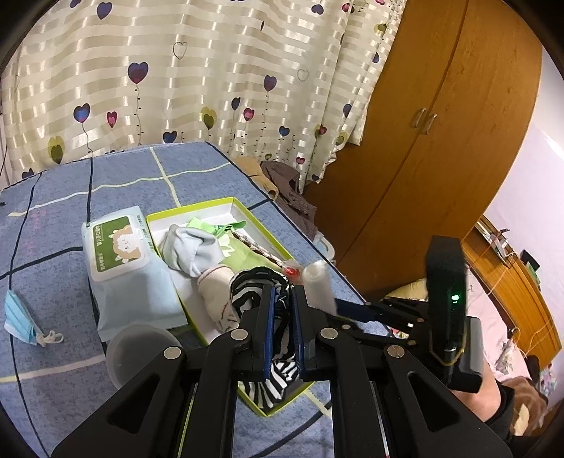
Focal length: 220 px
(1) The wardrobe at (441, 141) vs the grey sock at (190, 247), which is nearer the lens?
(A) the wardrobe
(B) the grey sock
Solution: (B)
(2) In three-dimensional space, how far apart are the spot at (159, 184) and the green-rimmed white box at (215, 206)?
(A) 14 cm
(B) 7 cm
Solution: (A)
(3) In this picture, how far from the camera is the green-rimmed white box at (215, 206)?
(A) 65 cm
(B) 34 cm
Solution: (B)
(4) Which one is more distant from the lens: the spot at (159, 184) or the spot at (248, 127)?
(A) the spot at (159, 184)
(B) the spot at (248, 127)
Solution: (B)
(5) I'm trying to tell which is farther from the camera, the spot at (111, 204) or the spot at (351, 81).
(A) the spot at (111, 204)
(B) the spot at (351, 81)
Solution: (B)
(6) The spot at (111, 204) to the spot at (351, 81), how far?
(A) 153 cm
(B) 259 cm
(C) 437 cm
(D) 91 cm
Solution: (D)
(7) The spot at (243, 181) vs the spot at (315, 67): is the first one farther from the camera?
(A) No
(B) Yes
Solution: (A)
